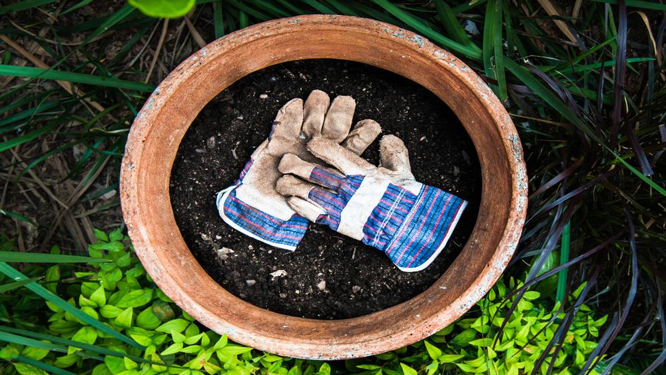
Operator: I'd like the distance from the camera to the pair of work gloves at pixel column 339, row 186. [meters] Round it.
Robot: Approximately 0.75 meters.
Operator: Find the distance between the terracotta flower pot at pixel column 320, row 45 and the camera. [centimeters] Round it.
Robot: I'd estimate 75 centimeters.
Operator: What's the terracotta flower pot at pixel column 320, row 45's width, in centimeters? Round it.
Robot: 47 centimeters wide.
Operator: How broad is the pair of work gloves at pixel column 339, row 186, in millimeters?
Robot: About 201 millimeters across.
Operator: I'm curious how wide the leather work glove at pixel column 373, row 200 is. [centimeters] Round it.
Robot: Around 13 centimeters across.
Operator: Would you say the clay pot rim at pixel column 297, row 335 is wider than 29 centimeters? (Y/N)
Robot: Y.
